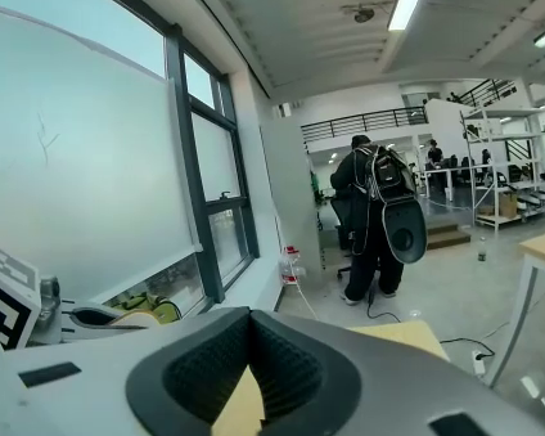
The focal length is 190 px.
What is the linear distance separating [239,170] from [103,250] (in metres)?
1.558

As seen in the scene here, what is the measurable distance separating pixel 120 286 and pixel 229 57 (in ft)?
7.248

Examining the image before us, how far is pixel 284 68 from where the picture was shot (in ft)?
7.903

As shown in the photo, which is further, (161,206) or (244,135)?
(244,135)

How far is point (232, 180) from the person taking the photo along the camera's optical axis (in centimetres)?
186.9

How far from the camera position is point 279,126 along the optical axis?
1899 millimetres

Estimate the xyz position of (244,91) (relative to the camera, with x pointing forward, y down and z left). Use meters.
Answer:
(1.910, -1.400, 0.282)

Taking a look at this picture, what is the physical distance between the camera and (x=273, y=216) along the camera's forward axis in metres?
2.020

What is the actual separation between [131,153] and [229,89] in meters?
1.627

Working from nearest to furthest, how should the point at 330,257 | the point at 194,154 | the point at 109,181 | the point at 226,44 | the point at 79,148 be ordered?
the point at 79,148
the point at 109,181
the point at 194,154
the point at 226,44
the point at 330,257

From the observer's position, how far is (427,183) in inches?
172.24

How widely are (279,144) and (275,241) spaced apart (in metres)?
1.006

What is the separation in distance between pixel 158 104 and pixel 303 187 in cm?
144.4

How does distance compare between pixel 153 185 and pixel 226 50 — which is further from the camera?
pixel 226 50

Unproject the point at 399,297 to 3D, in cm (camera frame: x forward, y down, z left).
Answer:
(152.3, 70.1, -113.4)

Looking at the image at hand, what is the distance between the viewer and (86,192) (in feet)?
1.857

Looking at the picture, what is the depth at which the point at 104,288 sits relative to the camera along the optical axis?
0.594 m

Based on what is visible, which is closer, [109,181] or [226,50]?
[109,181]

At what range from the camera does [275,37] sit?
5.748 ft

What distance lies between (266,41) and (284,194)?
5.998 ft

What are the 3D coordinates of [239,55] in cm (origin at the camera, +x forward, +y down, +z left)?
(169.2, -173.5, 31.2)

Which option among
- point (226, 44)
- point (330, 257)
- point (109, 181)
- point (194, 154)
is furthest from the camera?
point (330, 257)

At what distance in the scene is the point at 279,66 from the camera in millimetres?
2333
